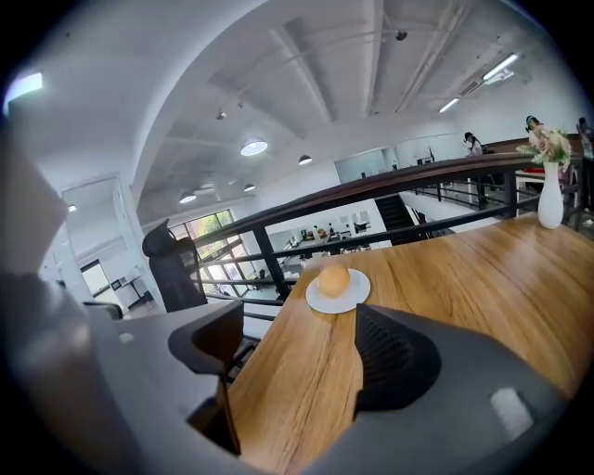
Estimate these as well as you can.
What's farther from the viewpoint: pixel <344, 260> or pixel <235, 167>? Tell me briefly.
Pixel <235, 167>, it's more distant.

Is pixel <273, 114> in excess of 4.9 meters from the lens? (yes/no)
No.

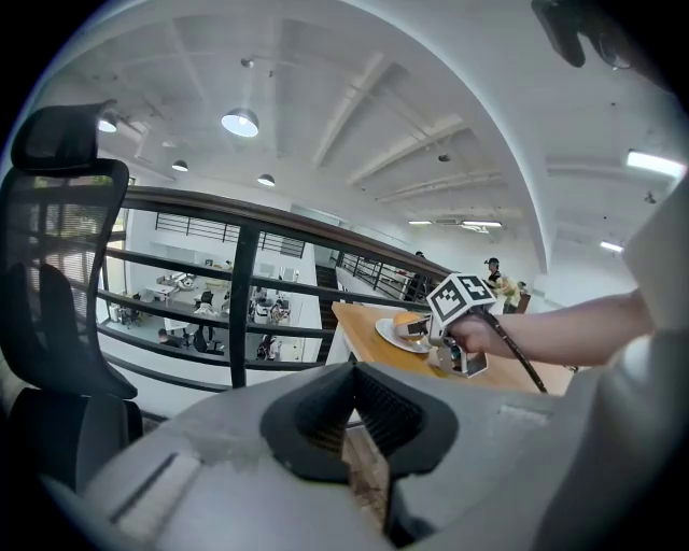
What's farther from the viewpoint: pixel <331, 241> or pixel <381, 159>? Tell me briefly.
Pixel <381, 159>, it's more distant.

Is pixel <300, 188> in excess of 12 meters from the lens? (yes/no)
No.

